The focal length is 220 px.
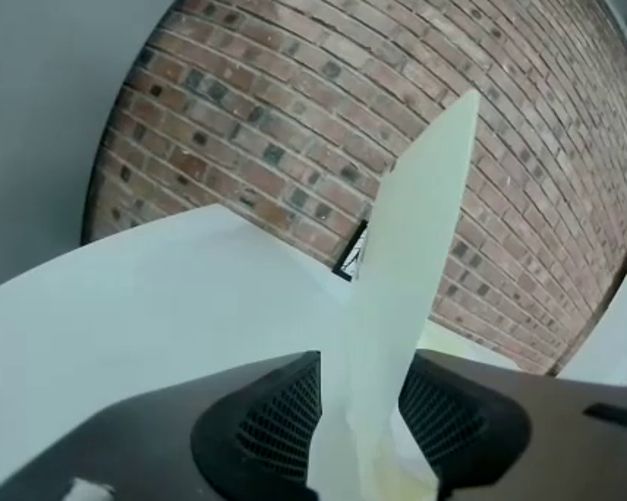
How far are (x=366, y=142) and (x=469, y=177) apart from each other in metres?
0.29

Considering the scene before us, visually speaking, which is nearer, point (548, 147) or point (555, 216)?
point (548, 147)

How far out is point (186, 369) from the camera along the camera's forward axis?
0.18 metres

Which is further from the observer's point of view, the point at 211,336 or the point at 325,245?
the point at 325,245

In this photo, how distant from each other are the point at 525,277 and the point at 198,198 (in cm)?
105.4

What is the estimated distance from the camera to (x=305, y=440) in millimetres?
87

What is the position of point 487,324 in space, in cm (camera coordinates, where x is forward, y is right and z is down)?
(62.9, 61.5, 28.0)

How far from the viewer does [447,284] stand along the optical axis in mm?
583

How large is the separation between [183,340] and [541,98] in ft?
3.23

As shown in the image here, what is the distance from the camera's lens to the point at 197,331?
224 millimetres

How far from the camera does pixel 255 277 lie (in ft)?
1.22

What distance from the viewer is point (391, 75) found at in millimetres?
412

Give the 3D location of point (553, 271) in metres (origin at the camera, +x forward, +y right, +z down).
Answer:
(0.550, 0.905, 0.094)

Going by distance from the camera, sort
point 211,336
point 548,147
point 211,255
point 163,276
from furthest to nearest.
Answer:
point 548,147 > point 211,255 > point 163,276 > point 211,336

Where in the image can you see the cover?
(415, 238)

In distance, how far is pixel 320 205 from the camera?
528 millimetres

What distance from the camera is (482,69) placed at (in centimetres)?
37.1

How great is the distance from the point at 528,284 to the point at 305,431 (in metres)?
0.92
